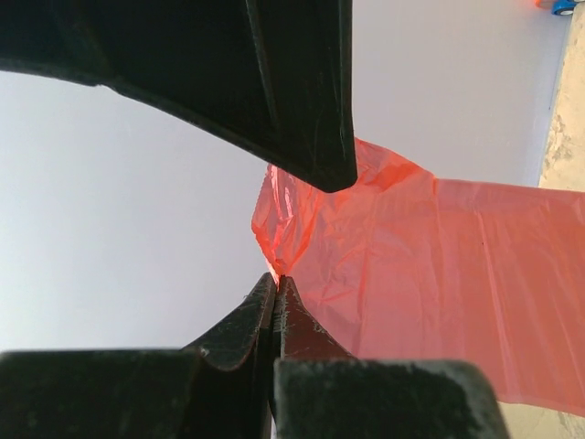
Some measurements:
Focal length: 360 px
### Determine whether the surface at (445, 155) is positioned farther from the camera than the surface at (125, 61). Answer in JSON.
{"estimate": true}

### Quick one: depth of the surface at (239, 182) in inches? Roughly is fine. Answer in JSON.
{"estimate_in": 23}

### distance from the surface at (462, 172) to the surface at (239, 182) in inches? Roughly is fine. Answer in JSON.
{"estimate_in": 15}

